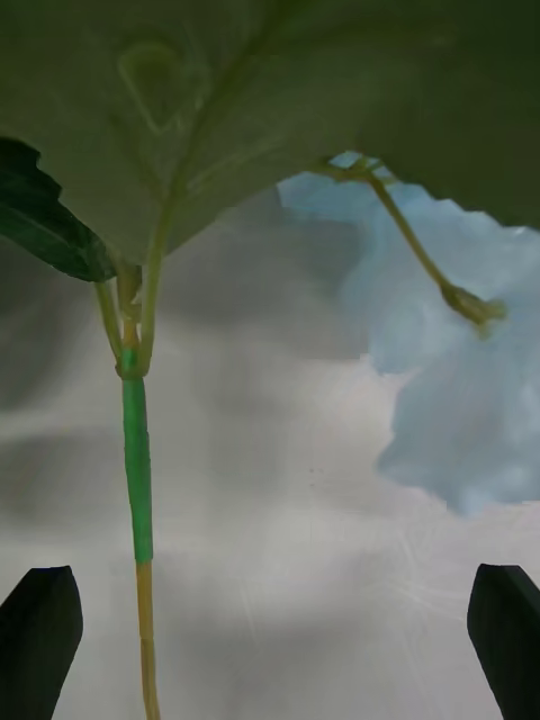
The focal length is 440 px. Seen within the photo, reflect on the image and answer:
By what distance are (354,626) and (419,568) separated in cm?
2.6

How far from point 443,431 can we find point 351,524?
3.7cm

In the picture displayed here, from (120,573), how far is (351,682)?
7.8 cm

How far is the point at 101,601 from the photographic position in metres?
0.13

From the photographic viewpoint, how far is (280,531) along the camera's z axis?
0.419ft

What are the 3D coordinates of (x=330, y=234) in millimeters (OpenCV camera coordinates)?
(17, -34, 117)

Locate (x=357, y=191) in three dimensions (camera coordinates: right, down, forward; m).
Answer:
(0.024, -0.045, 0.116)

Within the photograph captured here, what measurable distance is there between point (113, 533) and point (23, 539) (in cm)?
2.7

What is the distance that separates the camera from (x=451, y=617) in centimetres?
13.0

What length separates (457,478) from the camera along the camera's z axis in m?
0.12

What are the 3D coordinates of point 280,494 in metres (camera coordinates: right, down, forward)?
(0.005, 0.038, 0.126)

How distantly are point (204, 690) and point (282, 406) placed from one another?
92 millimetres

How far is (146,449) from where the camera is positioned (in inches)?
4.92

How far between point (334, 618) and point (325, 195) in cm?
12.1

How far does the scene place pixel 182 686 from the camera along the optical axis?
13.4 cm

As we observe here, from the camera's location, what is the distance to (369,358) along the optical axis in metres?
0.12

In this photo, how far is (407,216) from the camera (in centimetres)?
11.6

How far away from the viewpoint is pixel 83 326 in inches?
4.76
